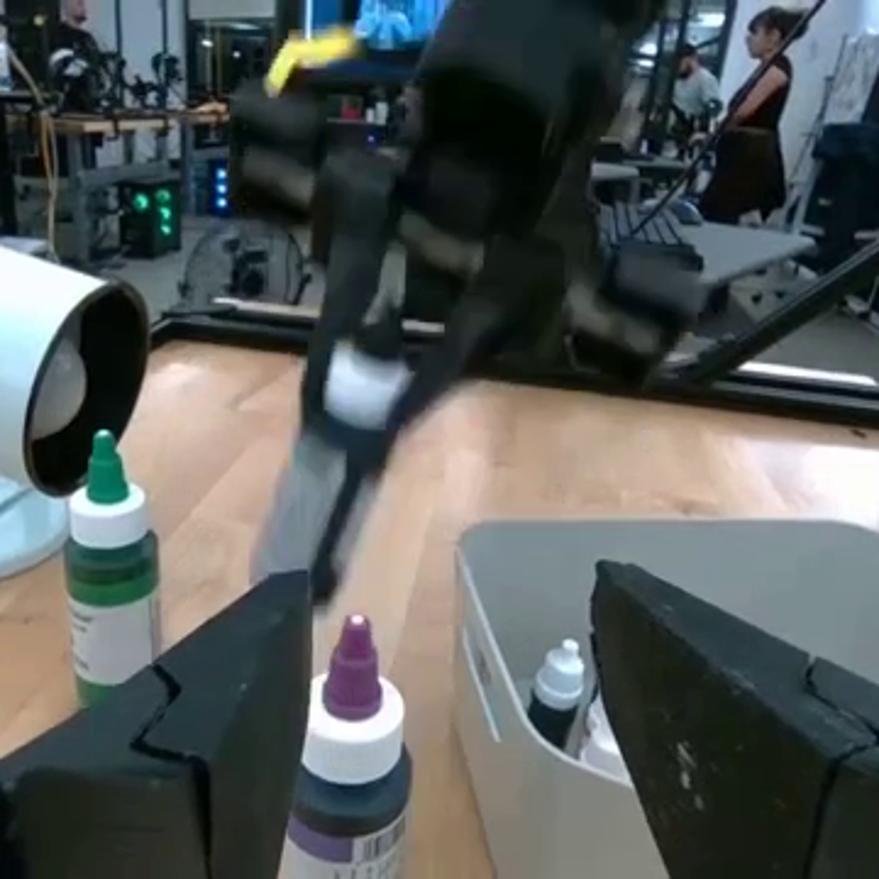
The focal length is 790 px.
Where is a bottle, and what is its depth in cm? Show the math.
Location: (106, 575)
Edge pixels: (64, 570), (157, 564)
Size in pixels = √((157 - 64)² + (570 - 564)²) = 93 px
Real size ≈ 3.3 cm
Distance = focal length × real size / size in pixels = 790 × 3.3 / 93 = 28.0 cm
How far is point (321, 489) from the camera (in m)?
0.27
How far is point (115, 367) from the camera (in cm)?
42.1
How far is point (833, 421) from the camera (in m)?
0.69
